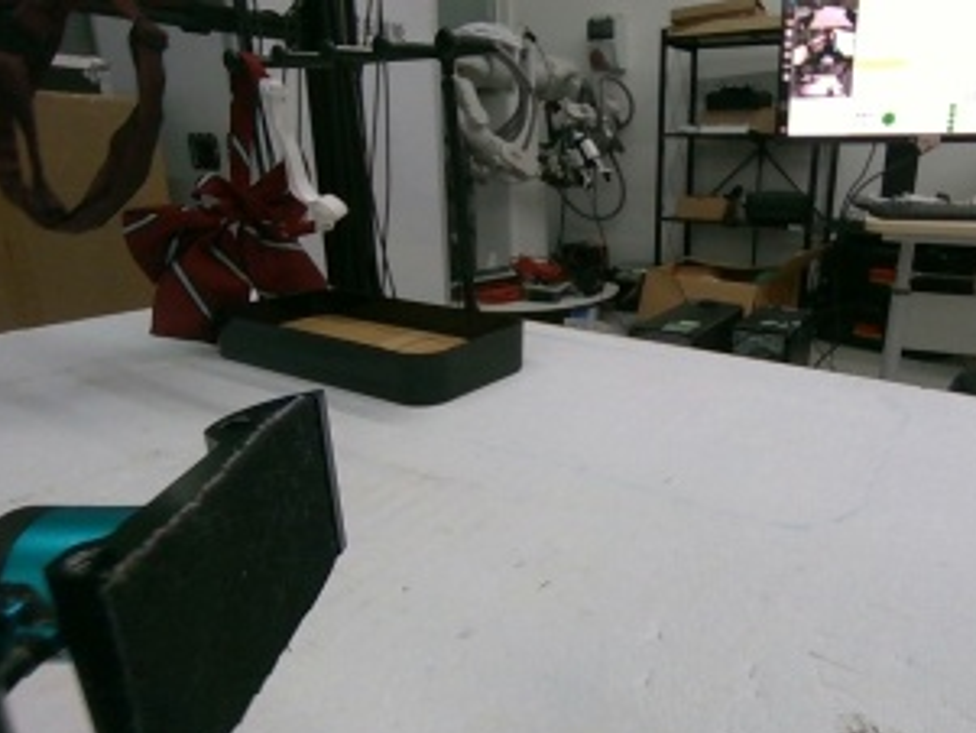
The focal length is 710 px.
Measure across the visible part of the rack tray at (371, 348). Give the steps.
True size ≈ 19.6 cm
Opposite edges: (220, 326), (519, 368)
Size in pixels = √((519 − 220)² + (368 − 326)²) = 302 px
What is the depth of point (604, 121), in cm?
313.7
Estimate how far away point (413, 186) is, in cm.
233.7
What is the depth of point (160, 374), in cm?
43.3
